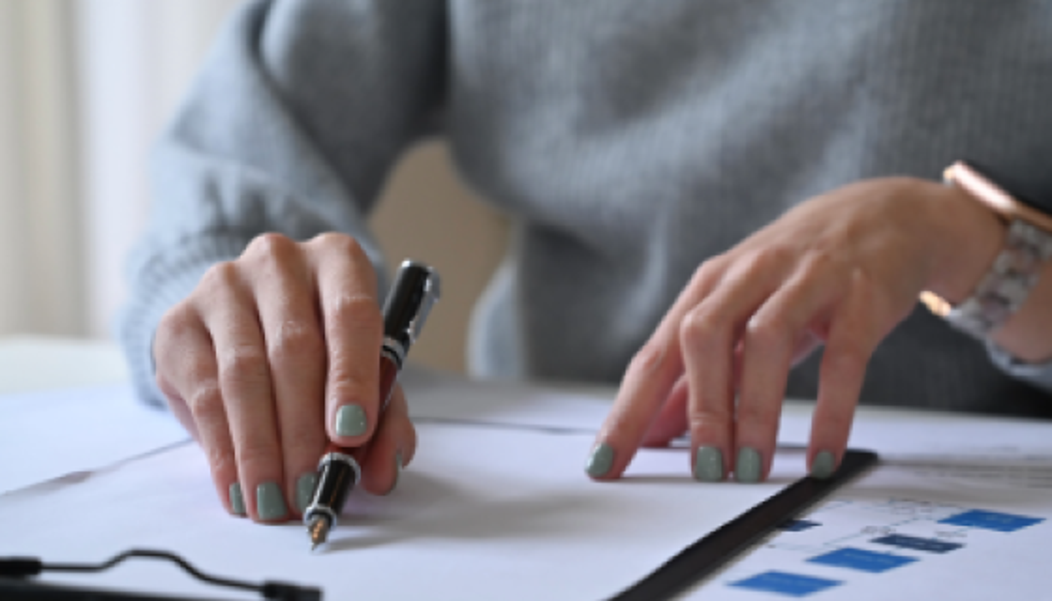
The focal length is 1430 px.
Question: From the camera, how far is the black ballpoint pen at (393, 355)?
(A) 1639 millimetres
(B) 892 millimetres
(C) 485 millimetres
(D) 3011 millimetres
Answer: (C) 485 millimetres

